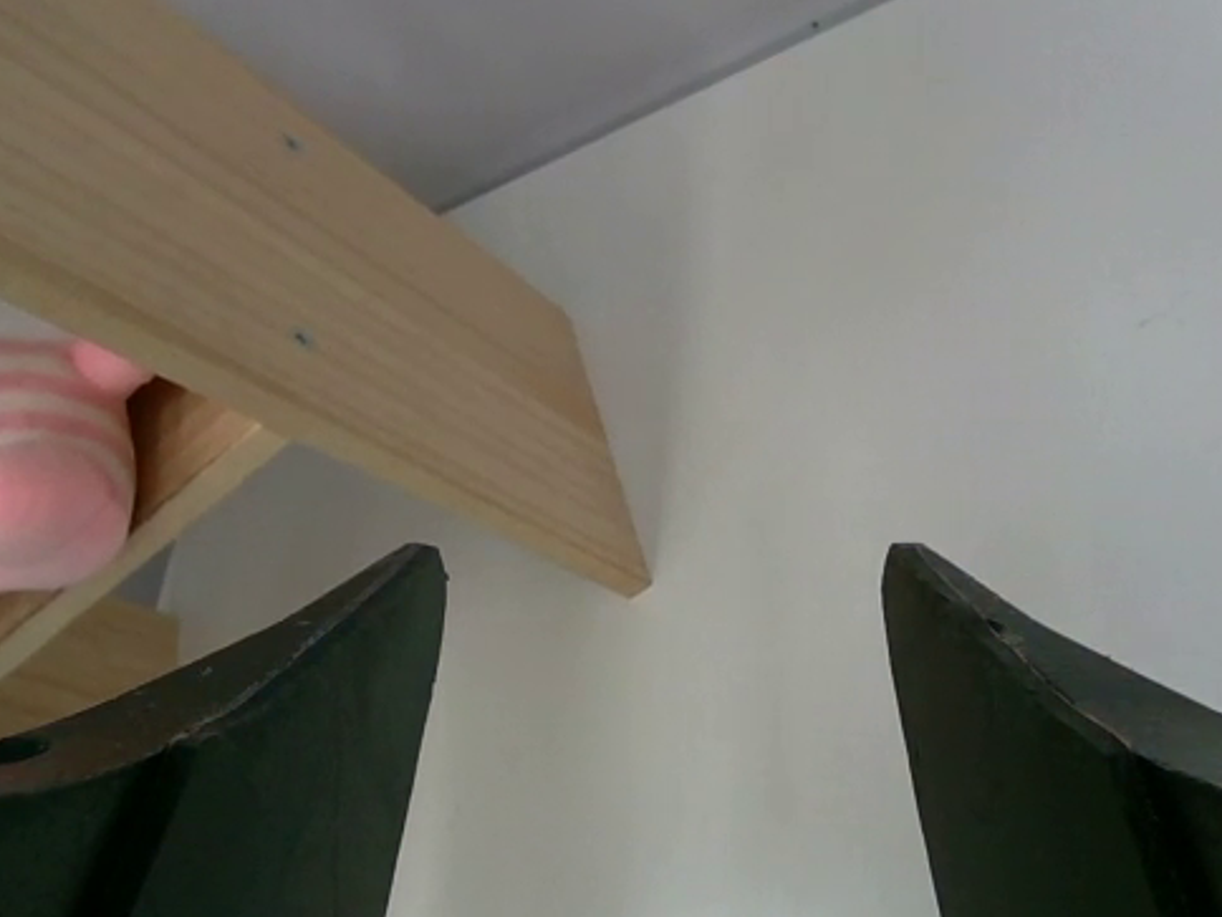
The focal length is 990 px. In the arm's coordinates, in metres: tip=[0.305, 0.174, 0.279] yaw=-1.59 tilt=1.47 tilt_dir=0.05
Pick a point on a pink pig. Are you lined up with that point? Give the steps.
Pink pig: pixel (6, 430)
Where the gripper would land if lowered vertically: (1110, 836)
Offset right in the image: about -0.262 m
Offset up in the image: about 0.112 m
Image right, in the arm's axes = (cos(yaw), sin(yaw)) = (cos(-1.59), sin(-1.59)) = (-0.019, -1.000)
Image up, in the arm's axes = (-sin(yaw), cos(yaw)) = (1.000, -0.019)
Move = offset right * image right + offset up * image up = -0.262 * (-0.019, -1.000) + 0.112 * (1.000, -0.019) = (0.117, 0.260) m
Goal = tip + move = (0.305, 0.174) + (0.117, 0.260) = (0.422, 0.434) m
Length of the move = sqrt(0.117^2 + 0.260^2) = 0.285 m
Lined up (within 0.02 m)? 0.285 >= 0.02, so no
